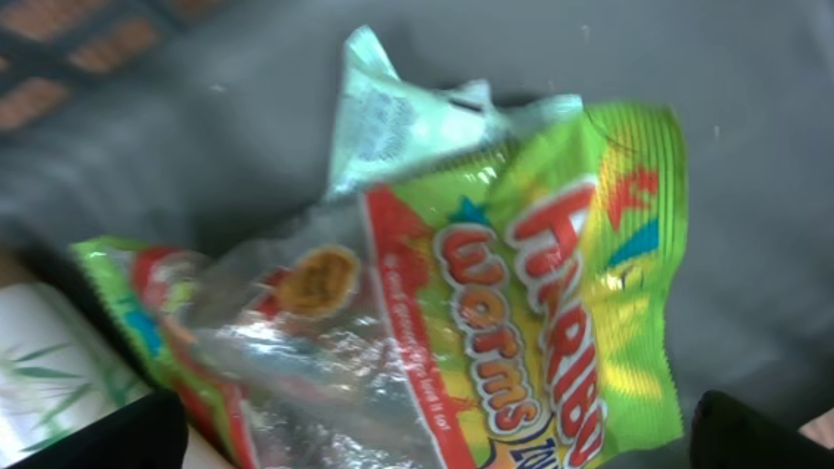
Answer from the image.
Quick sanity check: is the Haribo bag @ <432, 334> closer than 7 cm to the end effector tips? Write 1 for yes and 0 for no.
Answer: 1
